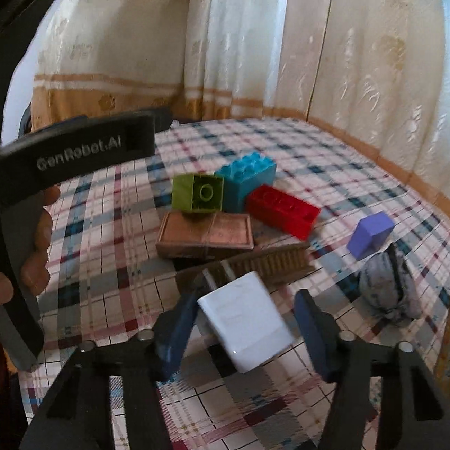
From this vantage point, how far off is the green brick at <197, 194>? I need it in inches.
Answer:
6.5in
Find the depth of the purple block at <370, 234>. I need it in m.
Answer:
0.151m
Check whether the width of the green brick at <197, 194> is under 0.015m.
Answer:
no
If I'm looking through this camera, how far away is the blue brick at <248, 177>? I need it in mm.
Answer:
186mm
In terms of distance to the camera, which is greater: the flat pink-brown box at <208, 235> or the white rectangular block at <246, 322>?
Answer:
the flat pink-brown box
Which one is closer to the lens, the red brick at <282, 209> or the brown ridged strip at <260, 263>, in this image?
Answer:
the brown ridged strip
